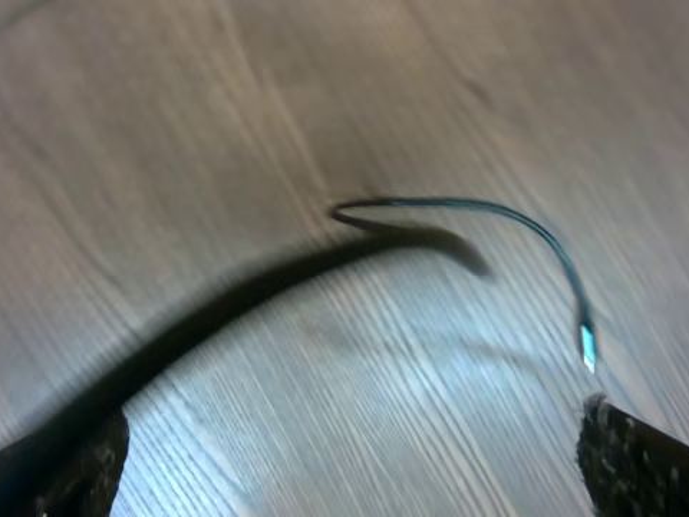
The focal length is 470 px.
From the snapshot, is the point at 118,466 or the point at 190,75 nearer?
the point at 118,466

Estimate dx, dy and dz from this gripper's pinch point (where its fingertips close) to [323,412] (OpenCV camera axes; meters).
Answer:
(-0.016, 0.076, 0.236)

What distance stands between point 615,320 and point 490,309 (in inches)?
3.41

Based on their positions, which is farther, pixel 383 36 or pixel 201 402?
pixel 201 402

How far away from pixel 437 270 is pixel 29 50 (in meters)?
0.323

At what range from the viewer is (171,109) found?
32.6cm

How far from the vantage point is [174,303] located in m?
0.333

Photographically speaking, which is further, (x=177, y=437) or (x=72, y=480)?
(x=177, y=437)

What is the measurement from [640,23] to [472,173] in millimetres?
149

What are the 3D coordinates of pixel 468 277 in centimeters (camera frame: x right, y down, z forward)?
(8.6, 1.3, 32.0)

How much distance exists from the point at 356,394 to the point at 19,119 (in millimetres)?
307

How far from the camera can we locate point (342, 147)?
32.0 cm

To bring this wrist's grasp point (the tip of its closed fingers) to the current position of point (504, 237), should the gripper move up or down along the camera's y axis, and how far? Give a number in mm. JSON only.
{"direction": "up", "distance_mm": 48}

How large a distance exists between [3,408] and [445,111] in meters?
0.383

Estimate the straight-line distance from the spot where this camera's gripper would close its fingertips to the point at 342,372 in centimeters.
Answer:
23.8

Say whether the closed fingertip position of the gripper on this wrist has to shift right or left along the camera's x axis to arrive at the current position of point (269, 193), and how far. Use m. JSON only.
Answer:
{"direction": "left", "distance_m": 0.053}

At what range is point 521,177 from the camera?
0.314 metres

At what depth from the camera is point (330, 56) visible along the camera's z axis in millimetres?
317

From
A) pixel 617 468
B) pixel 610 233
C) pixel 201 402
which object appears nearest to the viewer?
pixel 617 468

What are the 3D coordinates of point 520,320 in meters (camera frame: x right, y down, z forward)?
(0.122, 0.043, 0.319)

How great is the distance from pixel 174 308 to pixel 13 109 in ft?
0.591

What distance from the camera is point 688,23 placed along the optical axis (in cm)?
30.2

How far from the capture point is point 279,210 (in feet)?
1.066

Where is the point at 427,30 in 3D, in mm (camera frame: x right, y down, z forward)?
(56, -154, 313)

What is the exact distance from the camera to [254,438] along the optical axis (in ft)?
1.099

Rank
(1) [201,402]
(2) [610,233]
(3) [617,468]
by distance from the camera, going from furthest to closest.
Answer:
(1) [201,402] → (2) [610,233] → (3) [617,468]

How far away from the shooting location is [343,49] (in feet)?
1.038
